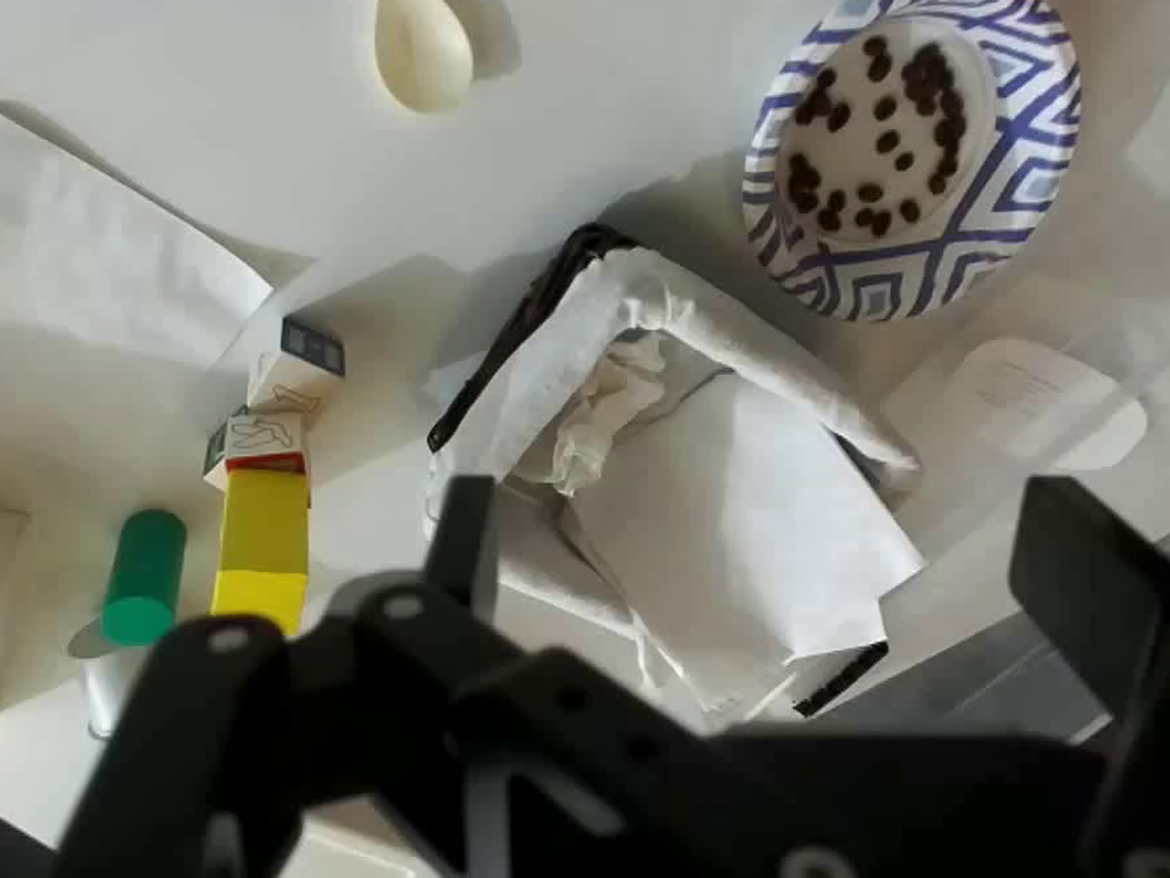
Width-wise, the box at 297,372 comes in at 35 mm.
The distance between the camera and the box at 297,372 comes out to 393 mm.
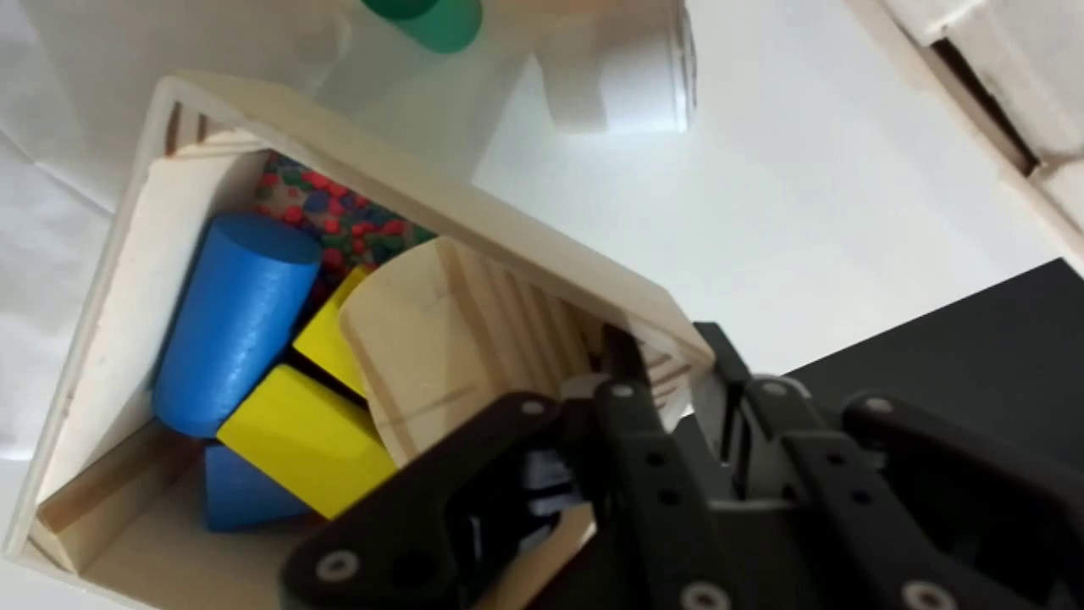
The distance between the camera and the box at 111,502 comes out to 185 mm.
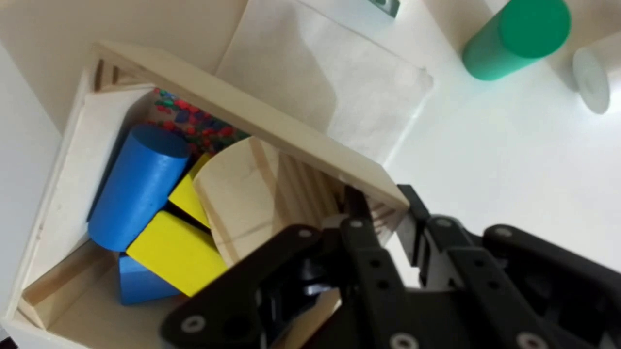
The distance between the camera and the box comes out to 191 mm.
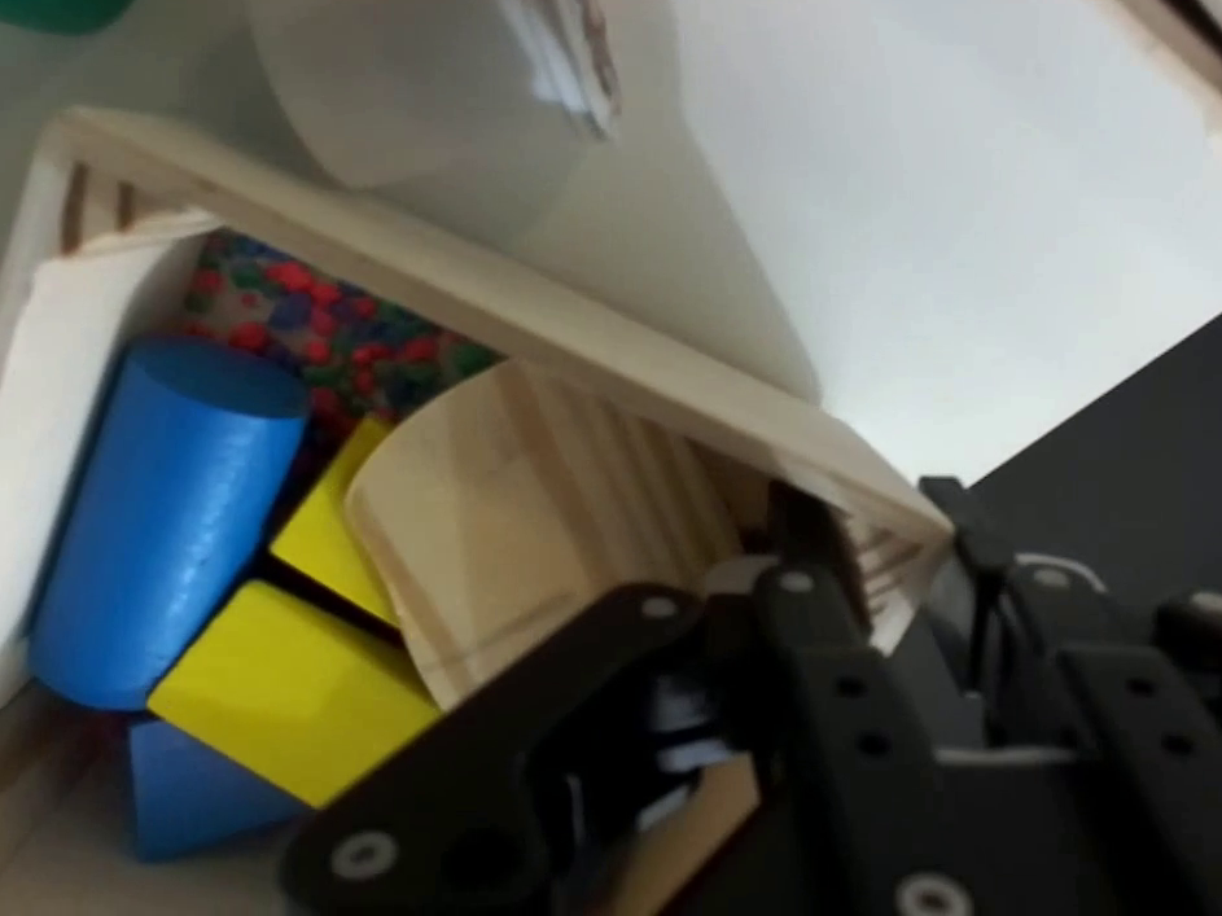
The distance between the camera and the blue block at 202,797 comes out to 195 mm.
